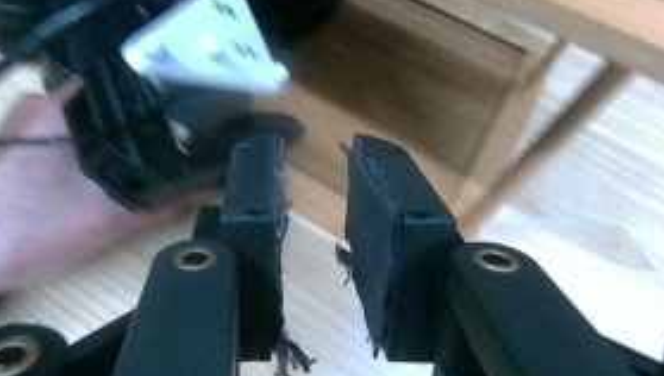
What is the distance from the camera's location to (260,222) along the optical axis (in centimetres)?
7.6

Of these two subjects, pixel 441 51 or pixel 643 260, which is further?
pixel 441 51

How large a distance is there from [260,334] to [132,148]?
0.453 ft

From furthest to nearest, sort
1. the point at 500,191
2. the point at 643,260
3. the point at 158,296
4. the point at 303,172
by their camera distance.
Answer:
the point at 643,260 > the point at 303,172 > the point at 500,191 > the point at 158,296

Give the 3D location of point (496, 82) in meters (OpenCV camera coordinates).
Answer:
(0.115, -0.076, 0.381)

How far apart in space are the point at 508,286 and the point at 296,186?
0.24m

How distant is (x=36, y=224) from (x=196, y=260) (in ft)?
0.58

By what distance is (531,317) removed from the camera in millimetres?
64

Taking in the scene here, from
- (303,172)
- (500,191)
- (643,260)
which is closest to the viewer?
(500,191)

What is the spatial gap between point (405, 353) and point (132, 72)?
164 millimetres

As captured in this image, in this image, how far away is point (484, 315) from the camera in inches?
2.52

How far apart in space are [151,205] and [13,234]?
60mm

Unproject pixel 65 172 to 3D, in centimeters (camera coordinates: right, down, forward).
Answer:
(-11.8, -0.7, 21.6)

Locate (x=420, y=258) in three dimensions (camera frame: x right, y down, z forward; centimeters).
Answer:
(1.3, 1.0, 8.0)

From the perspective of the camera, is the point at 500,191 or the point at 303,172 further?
the point at 303,172

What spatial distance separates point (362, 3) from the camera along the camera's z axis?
398 millimetres

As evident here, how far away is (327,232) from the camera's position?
1.004 feet

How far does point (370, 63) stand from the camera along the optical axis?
1.215 feet

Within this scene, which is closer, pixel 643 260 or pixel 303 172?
pixel 303 172

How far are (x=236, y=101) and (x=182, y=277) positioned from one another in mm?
153

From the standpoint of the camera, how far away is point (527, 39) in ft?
1.31

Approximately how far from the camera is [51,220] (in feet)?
0.70

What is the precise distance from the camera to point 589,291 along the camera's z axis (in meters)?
0.32
